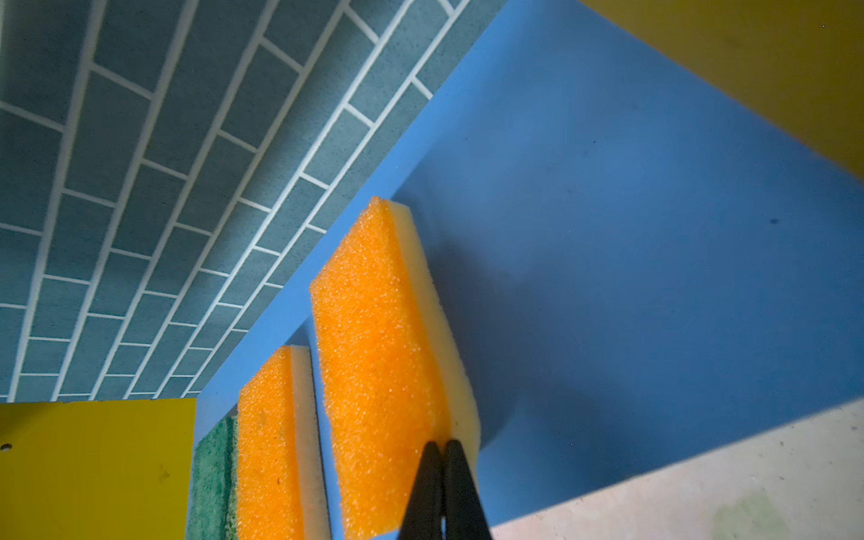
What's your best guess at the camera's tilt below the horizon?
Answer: 45°.
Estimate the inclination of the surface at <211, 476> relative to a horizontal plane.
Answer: 0°.
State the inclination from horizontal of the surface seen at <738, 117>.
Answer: 0°.
